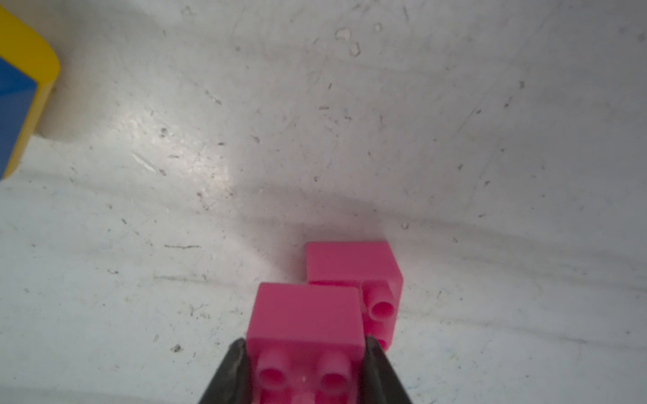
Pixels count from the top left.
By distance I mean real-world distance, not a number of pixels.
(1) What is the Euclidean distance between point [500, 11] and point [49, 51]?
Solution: 4.9 in
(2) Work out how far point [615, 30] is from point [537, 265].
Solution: 3.2 in
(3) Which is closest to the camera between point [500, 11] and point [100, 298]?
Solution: point [500, 11]
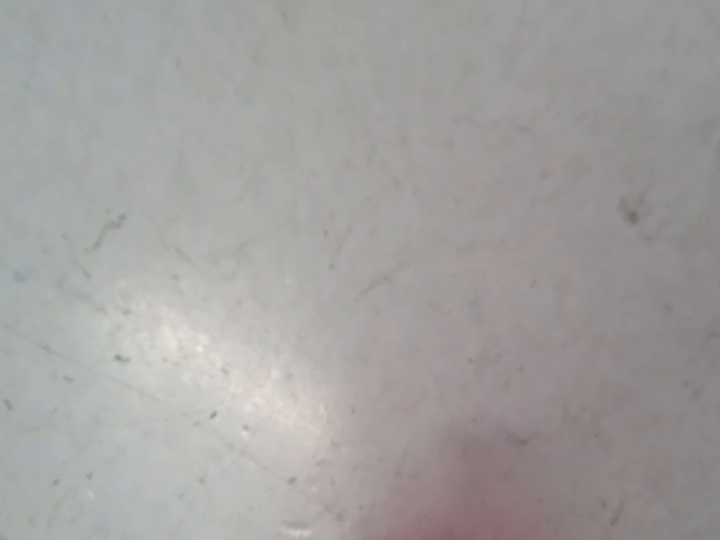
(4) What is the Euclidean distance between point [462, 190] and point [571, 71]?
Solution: 0.7 in
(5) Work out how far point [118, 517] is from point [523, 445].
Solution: 2.6 in
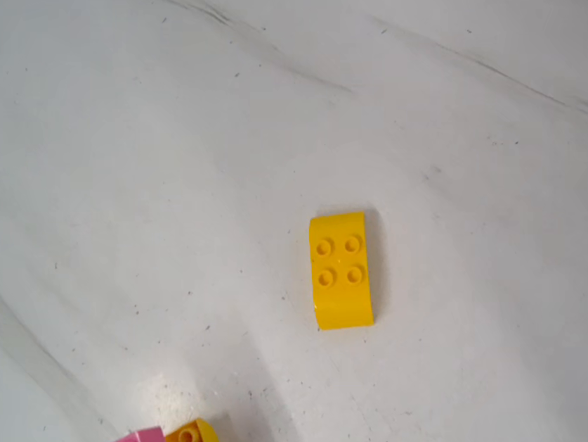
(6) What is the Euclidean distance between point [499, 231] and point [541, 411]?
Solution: 3.7 in
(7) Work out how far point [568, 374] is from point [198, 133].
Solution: 10.3 in
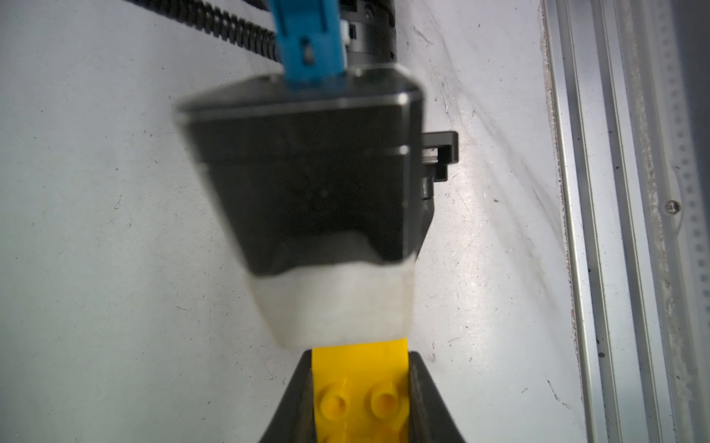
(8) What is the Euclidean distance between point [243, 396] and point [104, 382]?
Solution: 3.8 in
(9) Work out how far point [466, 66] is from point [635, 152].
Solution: 5.7 in
